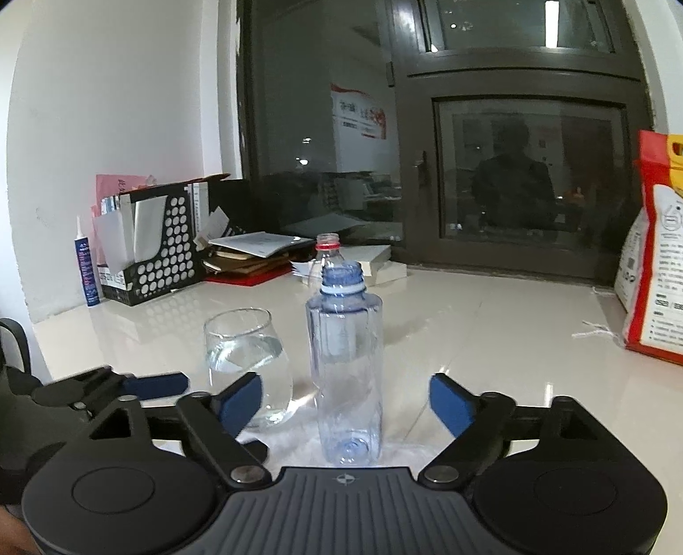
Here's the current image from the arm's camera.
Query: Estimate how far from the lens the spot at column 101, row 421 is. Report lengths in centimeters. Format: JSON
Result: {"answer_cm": 6.3}
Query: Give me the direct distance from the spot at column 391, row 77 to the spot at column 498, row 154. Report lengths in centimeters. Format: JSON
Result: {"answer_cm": 37.9}
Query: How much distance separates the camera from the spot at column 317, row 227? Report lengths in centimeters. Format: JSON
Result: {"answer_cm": 115.1}
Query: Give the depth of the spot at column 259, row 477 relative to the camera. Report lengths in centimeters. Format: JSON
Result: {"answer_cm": 5.3}
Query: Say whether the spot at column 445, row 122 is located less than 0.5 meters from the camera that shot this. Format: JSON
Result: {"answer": false}
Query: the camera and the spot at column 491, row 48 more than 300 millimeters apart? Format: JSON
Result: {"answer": true}
